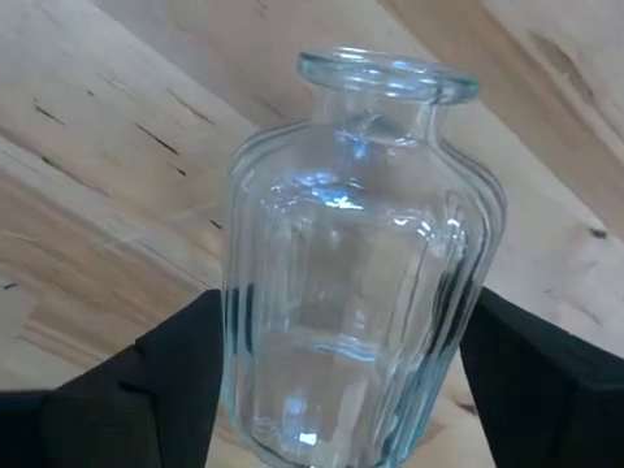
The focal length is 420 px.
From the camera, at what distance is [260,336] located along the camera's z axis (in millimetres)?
122

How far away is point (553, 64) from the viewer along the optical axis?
4.58 inches

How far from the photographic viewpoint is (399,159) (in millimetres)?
123

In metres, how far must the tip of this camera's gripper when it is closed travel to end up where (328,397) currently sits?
0.031

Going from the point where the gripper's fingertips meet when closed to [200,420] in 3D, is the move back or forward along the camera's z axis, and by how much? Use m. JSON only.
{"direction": "back", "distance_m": 0.028}

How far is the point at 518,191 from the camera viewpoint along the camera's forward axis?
0.135 meters

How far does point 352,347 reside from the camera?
0.392 feet

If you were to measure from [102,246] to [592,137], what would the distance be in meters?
0.155

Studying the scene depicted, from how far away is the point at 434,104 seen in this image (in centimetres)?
11.9

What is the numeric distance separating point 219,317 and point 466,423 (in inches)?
5.88

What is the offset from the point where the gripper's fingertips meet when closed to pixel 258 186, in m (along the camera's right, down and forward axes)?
(-0.023, -0.033, 0.014)

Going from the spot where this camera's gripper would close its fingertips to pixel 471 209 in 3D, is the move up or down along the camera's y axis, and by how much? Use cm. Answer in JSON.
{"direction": "up", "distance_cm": 2.6}

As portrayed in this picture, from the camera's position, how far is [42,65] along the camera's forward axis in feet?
0.354

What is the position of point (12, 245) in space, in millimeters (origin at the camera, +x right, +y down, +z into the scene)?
(-97, 4, 132)

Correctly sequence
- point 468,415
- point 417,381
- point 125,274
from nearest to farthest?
1. point 417,381
2. point 125,274
3. point 468,415

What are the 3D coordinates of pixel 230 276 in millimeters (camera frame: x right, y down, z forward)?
(-27, 14, 137)

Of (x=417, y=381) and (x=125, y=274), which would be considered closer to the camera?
(x=417, y=381)

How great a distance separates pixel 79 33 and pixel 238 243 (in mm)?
70

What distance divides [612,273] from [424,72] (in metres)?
0.104

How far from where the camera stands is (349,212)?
4.90 inches

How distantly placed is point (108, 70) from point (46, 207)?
0.048 metres

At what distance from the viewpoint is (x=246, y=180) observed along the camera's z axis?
0.123 metres

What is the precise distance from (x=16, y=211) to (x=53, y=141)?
0.092 feet

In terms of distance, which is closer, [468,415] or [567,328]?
[567,328]

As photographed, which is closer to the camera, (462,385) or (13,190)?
(13,190)

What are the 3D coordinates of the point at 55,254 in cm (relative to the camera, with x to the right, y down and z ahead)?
(-8.4, 0.7, 13.5)

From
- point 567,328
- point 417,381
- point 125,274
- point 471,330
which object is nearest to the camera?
point 471,330
